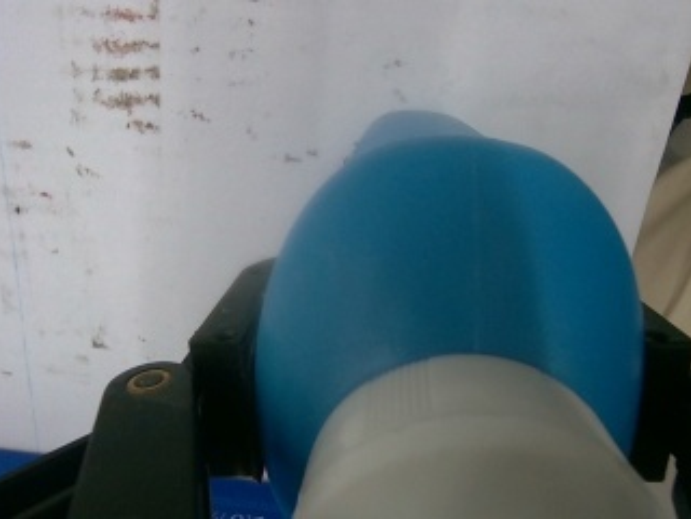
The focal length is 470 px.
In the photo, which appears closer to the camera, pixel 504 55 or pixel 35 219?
pixel 504 55

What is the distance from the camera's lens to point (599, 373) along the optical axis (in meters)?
0.073

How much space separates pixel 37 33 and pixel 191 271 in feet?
0.401

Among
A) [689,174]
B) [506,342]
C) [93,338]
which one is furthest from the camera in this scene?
[689,174]

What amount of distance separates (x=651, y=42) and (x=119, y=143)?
23.7 centimetres

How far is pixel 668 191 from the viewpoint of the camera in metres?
0.346

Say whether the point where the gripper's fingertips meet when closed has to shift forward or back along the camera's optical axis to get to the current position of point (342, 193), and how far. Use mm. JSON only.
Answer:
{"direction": "back", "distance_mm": 34}

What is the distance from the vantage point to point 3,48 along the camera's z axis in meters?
0.214

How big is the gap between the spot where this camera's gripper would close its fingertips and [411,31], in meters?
0.135

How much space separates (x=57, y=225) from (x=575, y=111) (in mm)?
249

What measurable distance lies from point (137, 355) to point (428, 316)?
0.225 m

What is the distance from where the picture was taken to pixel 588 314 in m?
0.074

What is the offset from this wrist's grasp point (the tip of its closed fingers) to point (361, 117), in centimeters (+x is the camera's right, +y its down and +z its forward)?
(-0.8, -7.1, 9.6)

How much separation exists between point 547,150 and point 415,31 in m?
0.078

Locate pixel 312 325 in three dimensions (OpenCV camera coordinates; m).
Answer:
(-0.005, 0.010, 0.075)

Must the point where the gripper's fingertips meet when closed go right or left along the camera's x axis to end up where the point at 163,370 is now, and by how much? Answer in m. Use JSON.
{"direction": "left", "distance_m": 0.045}

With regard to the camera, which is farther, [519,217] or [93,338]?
[93,338]

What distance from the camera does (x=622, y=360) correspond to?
0.075m

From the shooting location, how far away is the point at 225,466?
82 mm

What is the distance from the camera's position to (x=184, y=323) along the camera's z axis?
9.65 inches

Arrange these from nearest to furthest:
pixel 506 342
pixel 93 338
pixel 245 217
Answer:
pixel 506 342
pixel 245 217
pixel 93 338

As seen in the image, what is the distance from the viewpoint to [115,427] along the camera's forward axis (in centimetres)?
6.4

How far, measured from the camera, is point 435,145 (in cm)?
8.0

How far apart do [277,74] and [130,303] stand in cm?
13.6

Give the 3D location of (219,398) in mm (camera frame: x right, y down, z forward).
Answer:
(-21, 24, 80)

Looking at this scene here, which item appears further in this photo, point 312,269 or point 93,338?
point 93,338

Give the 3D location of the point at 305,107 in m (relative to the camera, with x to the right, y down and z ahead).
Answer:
(-0.017, -0.068, 0.209)
